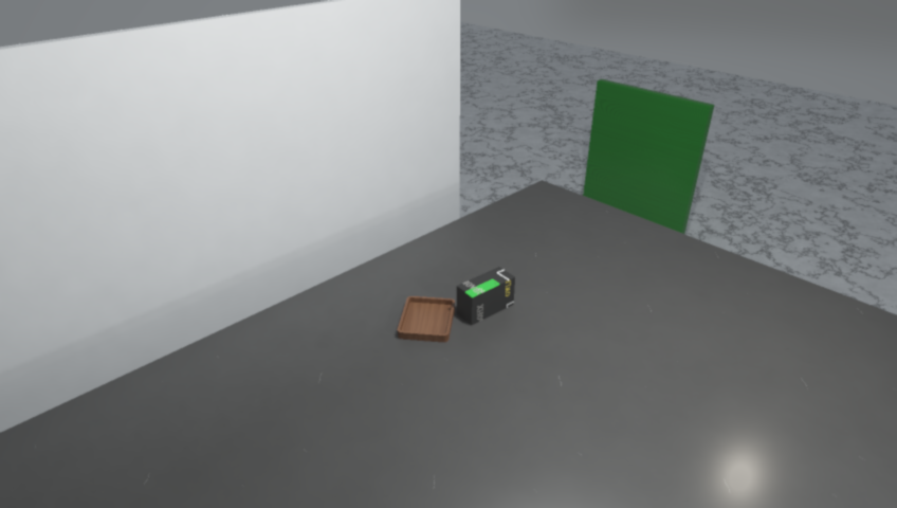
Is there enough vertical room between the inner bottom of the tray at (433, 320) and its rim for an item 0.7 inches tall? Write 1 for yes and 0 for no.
0
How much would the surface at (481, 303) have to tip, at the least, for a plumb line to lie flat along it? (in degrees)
approximately 0°
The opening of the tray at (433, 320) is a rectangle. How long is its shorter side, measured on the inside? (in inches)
approximately 2.9 inches
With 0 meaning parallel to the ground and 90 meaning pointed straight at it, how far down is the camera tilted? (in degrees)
approximately 32°
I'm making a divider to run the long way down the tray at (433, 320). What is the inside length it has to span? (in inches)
approximately 3.5 inches
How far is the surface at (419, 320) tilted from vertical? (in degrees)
approximately 90°
